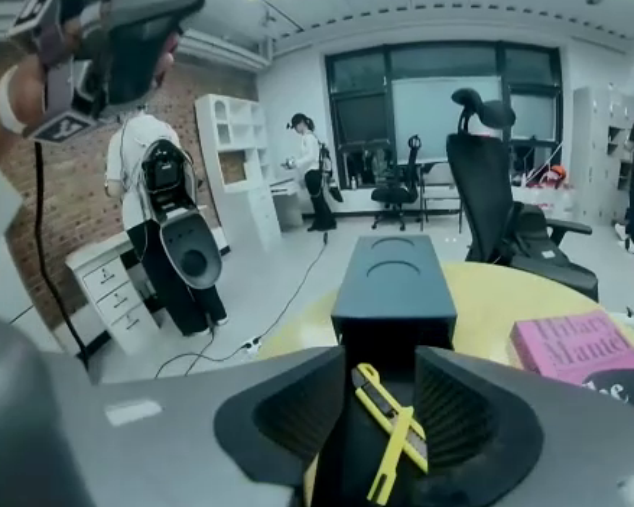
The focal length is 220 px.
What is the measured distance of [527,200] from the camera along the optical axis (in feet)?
6.186

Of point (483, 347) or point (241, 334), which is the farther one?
point (241, 334)

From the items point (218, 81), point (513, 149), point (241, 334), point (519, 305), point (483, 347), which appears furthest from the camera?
point (218, 81)

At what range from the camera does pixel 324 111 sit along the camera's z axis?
2821mm

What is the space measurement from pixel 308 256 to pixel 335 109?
229.7cm

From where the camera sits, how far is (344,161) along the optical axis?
3.279 meters

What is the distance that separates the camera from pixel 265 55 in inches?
102.09

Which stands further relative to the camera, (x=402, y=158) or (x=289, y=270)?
(x=402, y=158)

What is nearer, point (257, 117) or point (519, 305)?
point (519, 305)

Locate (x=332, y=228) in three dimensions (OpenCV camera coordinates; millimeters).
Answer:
(205, -326, 2914)

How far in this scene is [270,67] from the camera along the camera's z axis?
2.829 meters

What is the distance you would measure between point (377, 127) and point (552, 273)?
123.76 inches

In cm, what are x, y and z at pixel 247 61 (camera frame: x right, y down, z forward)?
(-110.8, -255.1, 243.6)

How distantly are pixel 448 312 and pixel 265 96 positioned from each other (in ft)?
12.991

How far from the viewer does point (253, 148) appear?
2943 mm

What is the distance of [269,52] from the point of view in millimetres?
2530

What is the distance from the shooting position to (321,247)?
2.478 metres

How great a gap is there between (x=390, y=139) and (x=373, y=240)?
299.2cm

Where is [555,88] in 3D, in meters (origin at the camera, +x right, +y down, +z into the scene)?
(3.044, -2.284, 1.325)

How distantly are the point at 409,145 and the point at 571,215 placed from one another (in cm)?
230.8

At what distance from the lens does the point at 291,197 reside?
333.4 cm

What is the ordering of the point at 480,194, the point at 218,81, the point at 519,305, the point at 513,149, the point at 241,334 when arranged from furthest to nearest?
the point at 218,81
the point at 513,149
the point at 241,334
the point at 480,194
the point at 519,305

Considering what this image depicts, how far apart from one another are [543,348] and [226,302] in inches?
80.47
